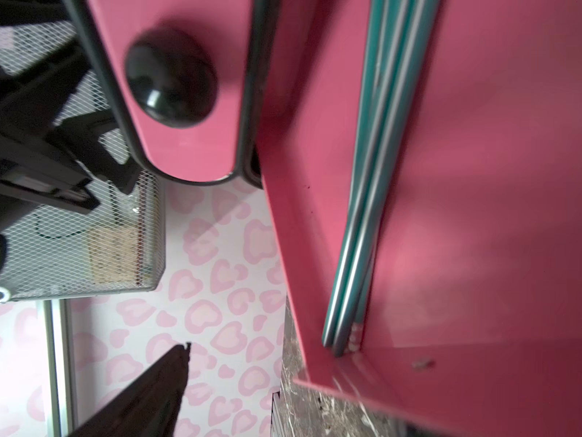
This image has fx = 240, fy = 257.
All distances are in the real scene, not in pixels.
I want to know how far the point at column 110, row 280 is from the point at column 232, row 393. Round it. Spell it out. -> Fifteen inches
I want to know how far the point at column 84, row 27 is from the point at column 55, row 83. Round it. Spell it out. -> Two inches
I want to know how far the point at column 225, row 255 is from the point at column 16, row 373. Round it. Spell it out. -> Fifteen inches
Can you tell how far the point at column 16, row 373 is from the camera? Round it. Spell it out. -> Eighteen inches
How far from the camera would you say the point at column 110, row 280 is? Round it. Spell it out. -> Fourteen inches
